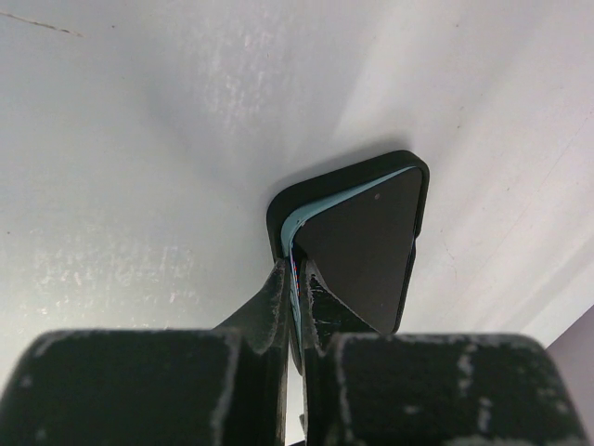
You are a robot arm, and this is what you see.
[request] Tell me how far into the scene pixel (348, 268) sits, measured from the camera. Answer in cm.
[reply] 17.1 centimetres
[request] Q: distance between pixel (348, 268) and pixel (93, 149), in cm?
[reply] 11.4 centimetres
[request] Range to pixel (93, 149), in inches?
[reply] 4.0 inches
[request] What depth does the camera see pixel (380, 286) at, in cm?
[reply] 19.8 centimetres
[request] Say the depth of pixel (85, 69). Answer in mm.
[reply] 90 millimetres
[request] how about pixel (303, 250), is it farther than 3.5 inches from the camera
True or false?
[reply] true
